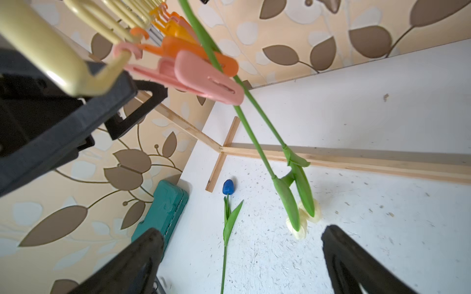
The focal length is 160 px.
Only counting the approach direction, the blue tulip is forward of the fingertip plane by 31.0 cm.
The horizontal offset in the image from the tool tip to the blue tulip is 3.5 cm to the left.
